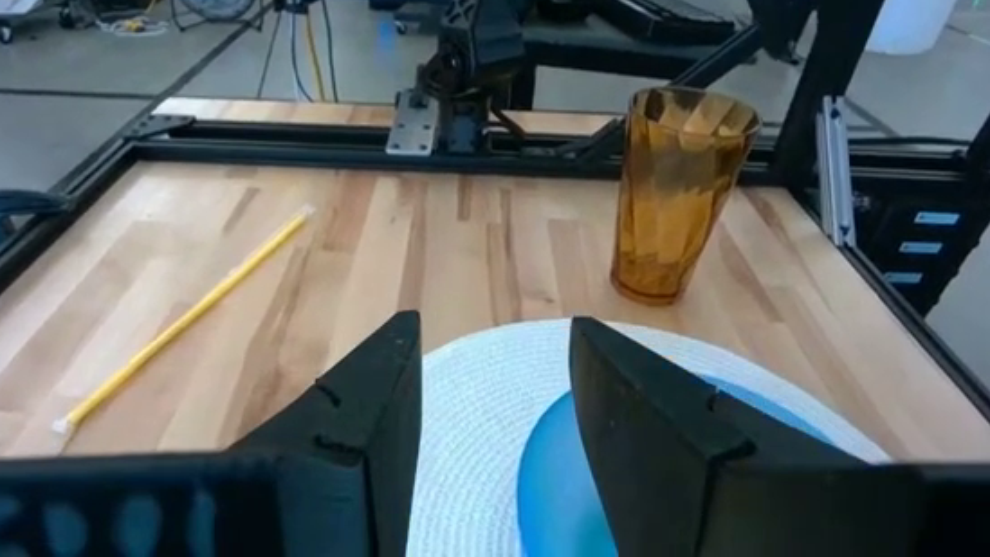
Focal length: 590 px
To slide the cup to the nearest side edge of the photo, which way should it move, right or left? right
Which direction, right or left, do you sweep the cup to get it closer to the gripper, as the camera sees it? left
